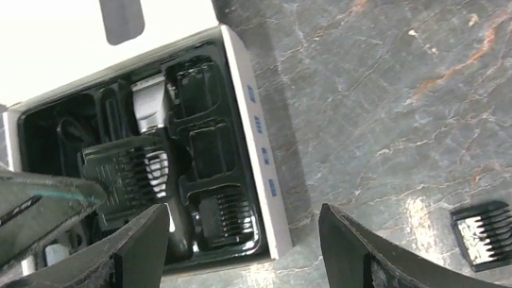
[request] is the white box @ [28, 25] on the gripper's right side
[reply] No
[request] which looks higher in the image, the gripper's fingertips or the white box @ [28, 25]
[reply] The white box @ [28, 25]
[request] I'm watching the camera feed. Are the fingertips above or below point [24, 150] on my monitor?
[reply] Below
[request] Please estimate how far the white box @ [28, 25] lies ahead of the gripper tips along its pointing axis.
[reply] 28.2cm
